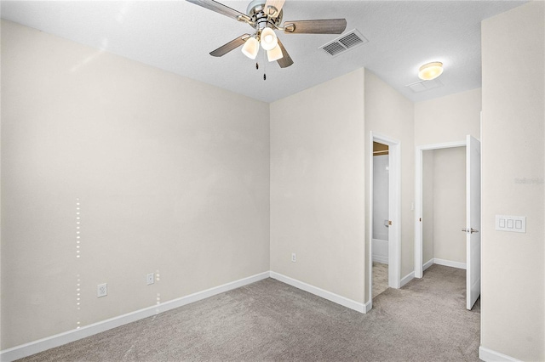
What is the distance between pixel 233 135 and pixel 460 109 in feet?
10.8

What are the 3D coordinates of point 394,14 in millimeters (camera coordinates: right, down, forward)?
(957, -1310, 2061)

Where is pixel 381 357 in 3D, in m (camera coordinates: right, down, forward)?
(0.91, 1.47, 2.19)

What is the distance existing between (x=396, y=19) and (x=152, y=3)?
190 centimetres

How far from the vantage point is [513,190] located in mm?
2002

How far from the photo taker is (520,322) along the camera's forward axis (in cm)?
197

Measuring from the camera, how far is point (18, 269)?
2.19 meters

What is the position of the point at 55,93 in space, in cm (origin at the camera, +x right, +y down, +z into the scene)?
(-197, -79, 239)

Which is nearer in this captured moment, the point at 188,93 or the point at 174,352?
the point at 174,352

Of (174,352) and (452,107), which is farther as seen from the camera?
(452,107)

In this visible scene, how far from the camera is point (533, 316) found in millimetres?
1916

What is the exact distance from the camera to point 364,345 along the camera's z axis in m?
2.35

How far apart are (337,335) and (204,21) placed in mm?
3052

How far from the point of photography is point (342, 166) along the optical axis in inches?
128

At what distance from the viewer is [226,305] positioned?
3.15 metres

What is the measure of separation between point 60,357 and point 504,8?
4.52 meters

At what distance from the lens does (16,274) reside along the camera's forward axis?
86.0 inches

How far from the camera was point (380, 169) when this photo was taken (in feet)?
17.1

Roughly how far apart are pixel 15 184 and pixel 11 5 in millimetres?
1398

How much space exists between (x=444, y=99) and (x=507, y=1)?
216cm

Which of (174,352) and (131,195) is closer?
(174,352)

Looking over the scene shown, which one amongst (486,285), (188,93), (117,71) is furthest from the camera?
(188,93)

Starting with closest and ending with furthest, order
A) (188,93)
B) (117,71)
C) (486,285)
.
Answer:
(486,285), (117,71), (188,93)
